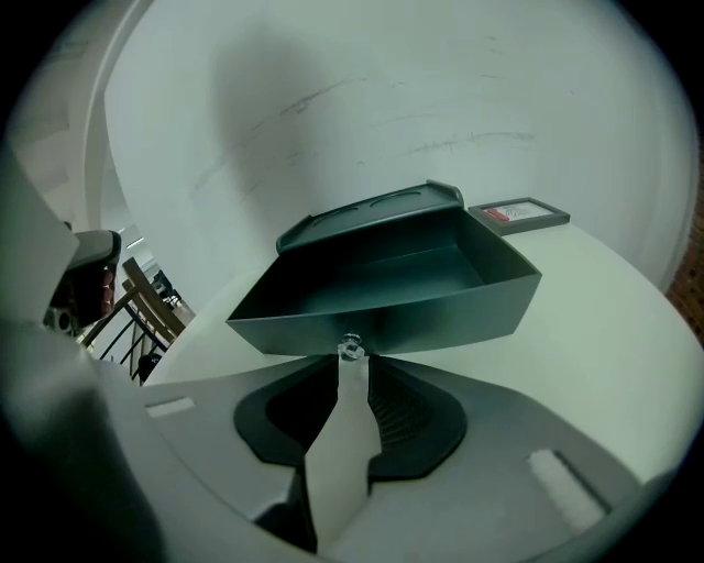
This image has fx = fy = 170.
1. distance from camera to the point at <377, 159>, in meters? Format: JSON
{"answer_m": 0.253}
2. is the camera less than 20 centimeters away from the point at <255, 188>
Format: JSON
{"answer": false}
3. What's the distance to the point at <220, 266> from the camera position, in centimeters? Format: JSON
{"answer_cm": 46.6}
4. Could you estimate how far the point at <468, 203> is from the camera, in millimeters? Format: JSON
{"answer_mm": 264}
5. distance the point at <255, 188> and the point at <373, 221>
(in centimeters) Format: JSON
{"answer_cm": 29.8}
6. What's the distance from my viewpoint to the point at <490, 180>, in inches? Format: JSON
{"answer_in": 9.0}
